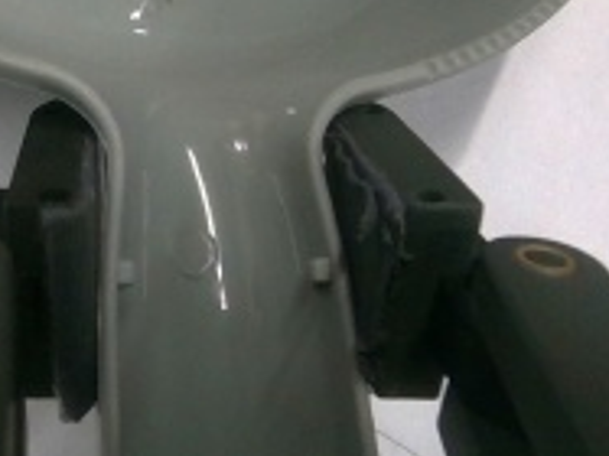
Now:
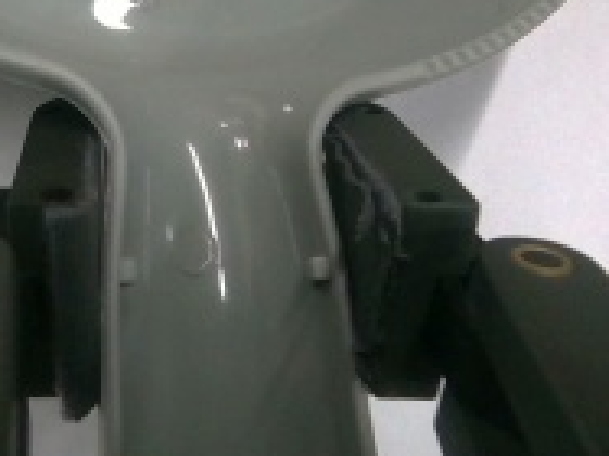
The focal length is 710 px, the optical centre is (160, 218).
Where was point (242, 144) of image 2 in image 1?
moved
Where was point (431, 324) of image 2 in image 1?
on the gripper
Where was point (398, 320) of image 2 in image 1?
on the gripper
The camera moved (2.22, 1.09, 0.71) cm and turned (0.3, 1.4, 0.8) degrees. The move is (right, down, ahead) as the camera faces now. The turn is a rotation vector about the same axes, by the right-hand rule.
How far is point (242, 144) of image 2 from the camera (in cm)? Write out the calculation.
Same point in image 1: it moved, so can't triangulate
Depth by eye ≈ 10.0 cm
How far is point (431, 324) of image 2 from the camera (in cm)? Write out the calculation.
Same point in image 1: it moves with the camera, so can't triangulate
Depth by eye ≈ 8.4 cm
